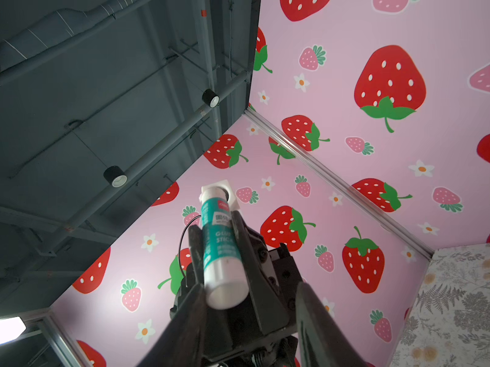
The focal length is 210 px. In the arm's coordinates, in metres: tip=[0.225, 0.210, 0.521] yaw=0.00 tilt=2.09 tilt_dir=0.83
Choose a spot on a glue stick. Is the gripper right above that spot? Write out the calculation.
Glue stick: pixel (226, 280)
Where the gripper would land: (251, 297)
Gap right in the picture ≈ -0.002 m
Gap up in the picture ≈ -0.006 m, ignoring height (the point only appears above the landing spot because of the viewpoint)
Picture right, in the arm's axes = (cos(yaw), sin(yaw)) = (cos(0.00), sin(0.00)) = (1.000, 0.000)
Picture up, in the arm's axes = (-sin(yaw), cos(yaw)) = (0.000, 1.000)
Move = gap right · picture right + gap up · picture up = -0.002 · (1.000, 0.000) + (-0.006) · (0.000, 1.000) = (-0.002, -0.006) m
Target = tip + move = (0.225, 0.210) + (-0.002, -0.006) = (0.223, 0.204) m
Distance to move = √((-0.002)² + (-0.006)²) = 0.006 m
Lined up (within 0.02 m)? 0.006 < 0.02, so yes
